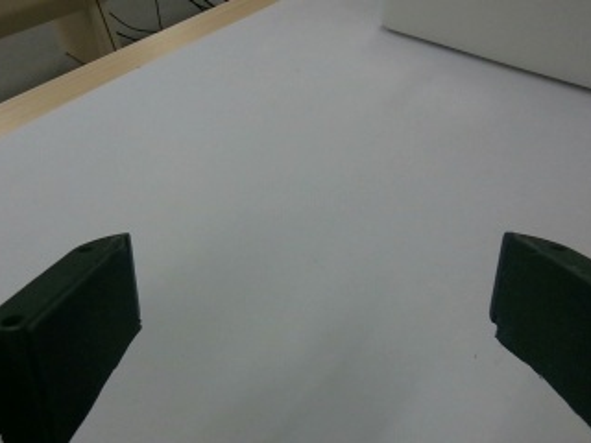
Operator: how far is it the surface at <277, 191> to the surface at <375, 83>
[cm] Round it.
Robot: 15 cm or so.
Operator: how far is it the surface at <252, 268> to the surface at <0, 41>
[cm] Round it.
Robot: 252 cm or so.
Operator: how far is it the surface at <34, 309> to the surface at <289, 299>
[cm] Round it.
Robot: 15 cm or so.
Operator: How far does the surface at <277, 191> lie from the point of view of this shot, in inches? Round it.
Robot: Maybe 10 in.
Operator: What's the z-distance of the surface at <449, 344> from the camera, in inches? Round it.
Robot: About 7 in.
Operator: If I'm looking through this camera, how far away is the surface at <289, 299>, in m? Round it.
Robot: It's about 0.20 m away.
